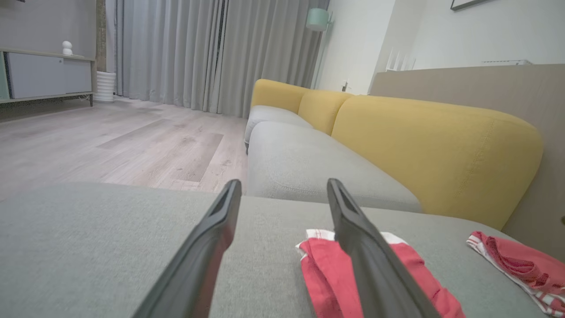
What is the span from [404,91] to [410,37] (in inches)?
25.93

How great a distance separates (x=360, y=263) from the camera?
0.078m

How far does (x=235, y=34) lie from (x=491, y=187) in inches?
137.74

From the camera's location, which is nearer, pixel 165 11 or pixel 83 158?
pixel 83 158

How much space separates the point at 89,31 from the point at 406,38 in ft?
10.852

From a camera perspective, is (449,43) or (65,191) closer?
(65,191)

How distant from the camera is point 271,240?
305mm

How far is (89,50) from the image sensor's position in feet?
7.853

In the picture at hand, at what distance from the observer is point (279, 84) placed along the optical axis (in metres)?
2.753

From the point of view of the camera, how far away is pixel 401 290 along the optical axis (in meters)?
0.062

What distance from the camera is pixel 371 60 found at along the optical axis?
1.838m

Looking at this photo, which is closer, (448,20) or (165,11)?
(448,20)

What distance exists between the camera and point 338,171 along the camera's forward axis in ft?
2.436

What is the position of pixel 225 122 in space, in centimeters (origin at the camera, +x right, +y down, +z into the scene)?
(-76.8, -62.7, 293.6)

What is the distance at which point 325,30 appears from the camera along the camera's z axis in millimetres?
2993

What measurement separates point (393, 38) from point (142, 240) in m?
2.121

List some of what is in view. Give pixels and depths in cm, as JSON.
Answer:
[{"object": "folded garment", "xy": [319, 269], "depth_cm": 22.6}]

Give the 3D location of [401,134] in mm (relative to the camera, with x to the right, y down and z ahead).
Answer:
(525, -149, 949)
